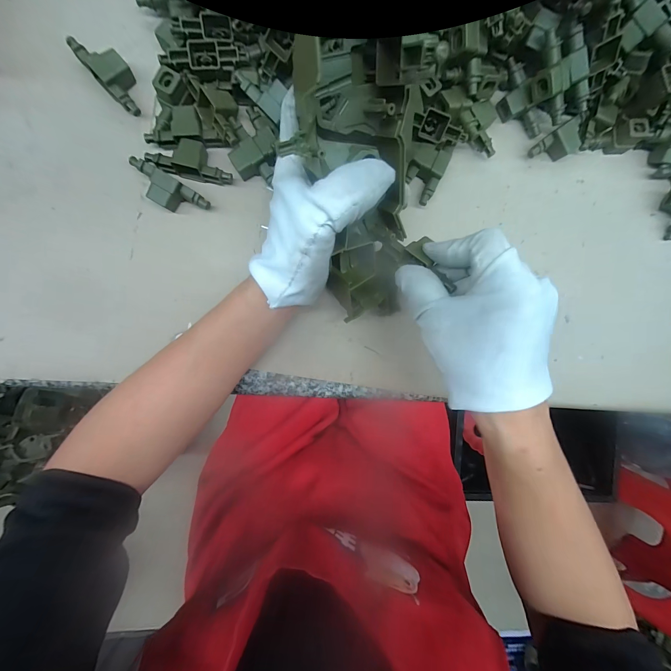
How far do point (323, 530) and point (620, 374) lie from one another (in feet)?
1.056

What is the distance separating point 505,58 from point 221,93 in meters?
0.246

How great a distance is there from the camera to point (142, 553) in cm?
42.0

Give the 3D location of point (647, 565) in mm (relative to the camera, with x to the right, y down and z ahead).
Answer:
(1079, 795, 1020)

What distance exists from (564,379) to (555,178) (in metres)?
0.198

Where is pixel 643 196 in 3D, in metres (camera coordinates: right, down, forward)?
(0.312, -0.140, 0.299)

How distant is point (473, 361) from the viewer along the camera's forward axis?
171mm

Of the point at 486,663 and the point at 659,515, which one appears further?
the point at 659,515

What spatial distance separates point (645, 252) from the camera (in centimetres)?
29.9

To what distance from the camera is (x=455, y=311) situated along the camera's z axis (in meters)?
0.175

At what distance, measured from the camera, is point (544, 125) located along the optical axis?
0.278 metres

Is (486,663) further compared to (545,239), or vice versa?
(545,239)

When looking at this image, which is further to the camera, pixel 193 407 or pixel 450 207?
pixel 450 207

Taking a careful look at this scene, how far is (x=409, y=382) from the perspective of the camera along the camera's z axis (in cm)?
27.9

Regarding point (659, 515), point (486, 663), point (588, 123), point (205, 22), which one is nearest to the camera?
point (486, 663)

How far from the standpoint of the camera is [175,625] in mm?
204

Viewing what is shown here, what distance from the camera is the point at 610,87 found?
0.262 meters

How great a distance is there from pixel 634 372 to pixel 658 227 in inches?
5.85

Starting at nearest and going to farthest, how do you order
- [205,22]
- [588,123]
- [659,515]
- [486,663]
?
[486,663] < [205,22] < [588,123] < [659,515]

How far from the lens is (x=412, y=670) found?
0.158m

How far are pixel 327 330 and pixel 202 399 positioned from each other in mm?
117

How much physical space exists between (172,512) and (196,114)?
1.722 feet

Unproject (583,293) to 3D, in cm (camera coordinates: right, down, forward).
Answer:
(24.3, -4.1, 29.0)
